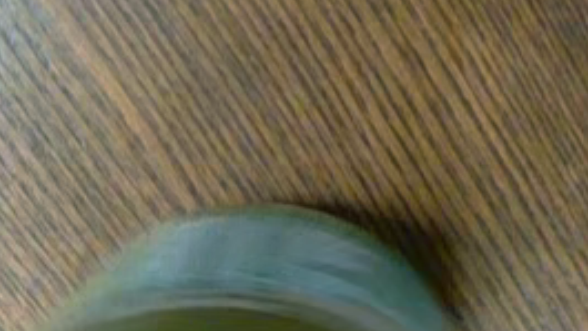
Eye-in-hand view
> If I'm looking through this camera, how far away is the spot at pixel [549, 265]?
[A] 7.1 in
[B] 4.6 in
[B] 4.6 in
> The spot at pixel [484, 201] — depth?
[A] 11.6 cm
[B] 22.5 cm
[A] 11.6 cm
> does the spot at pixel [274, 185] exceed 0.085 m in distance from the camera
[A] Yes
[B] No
[A] Yes
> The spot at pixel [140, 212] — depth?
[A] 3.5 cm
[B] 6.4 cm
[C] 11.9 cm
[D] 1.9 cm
[C] 11.9 cm
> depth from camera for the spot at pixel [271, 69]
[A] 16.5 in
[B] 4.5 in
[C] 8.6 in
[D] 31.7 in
[B] 4.5 in
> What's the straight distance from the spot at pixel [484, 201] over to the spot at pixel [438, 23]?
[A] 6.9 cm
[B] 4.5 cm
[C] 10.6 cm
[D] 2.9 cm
[D] 2.9 cm
